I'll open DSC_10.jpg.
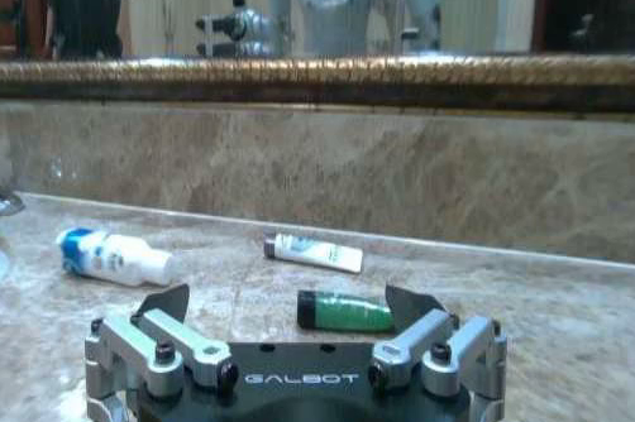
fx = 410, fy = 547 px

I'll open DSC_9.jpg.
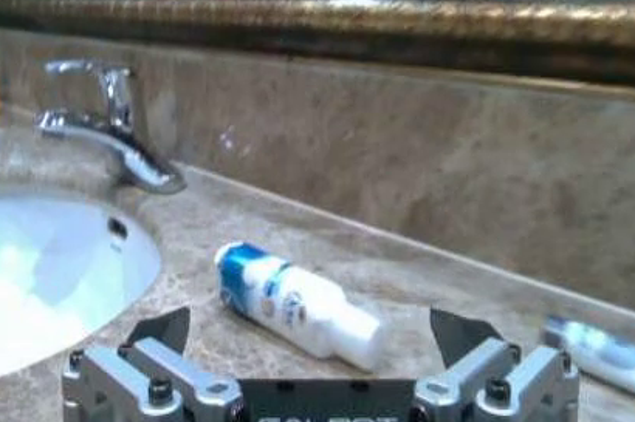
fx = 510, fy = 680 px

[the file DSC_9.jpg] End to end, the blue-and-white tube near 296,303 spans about 14.3 centimetres.
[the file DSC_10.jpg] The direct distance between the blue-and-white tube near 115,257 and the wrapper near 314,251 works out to 22.2 centimetres.
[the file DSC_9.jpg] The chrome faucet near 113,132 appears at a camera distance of 62.7 centimetres.
